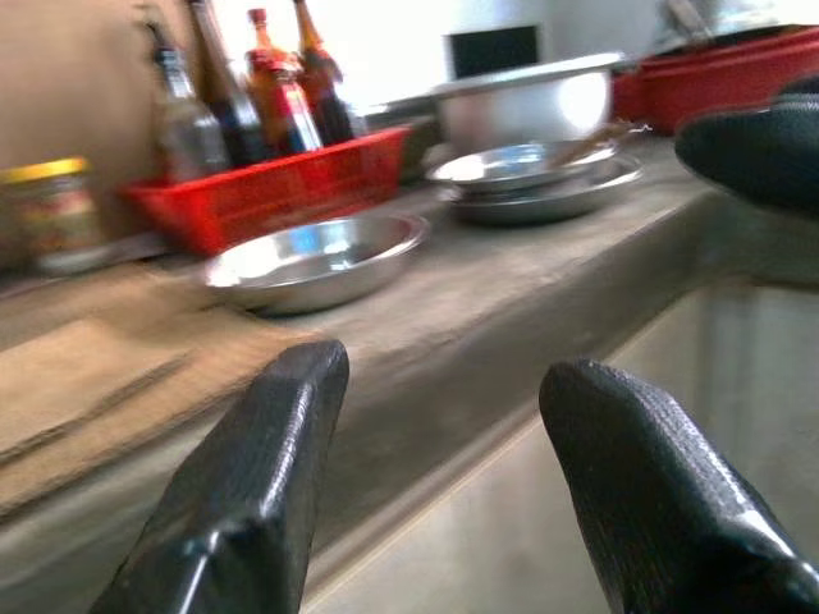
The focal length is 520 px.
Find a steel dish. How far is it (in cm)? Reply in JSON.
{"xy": [306, 260], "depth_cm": 44.2}
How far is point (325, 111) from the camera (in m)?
0.619
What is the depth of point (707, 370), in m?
0.521
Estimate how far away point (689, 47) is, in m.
0.666
